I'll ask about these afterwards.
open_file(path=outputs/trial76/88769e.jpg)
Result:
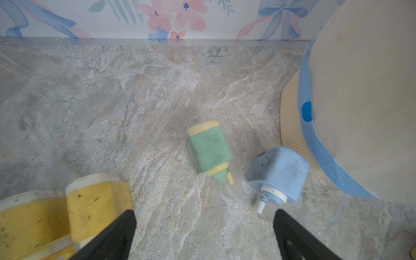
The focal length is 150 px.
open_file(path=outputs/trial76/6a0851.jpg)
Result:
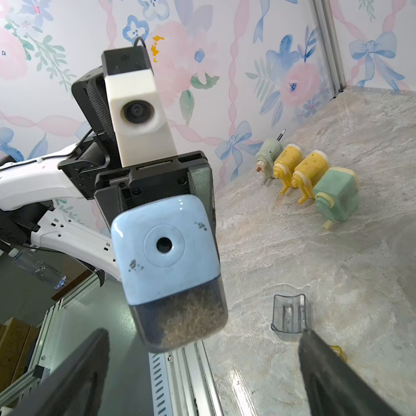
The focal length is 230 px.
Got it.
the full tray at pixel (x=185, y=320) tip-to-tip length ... 50mm
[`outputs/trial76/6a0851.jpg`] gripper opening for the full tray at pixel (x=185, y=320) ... 29mm
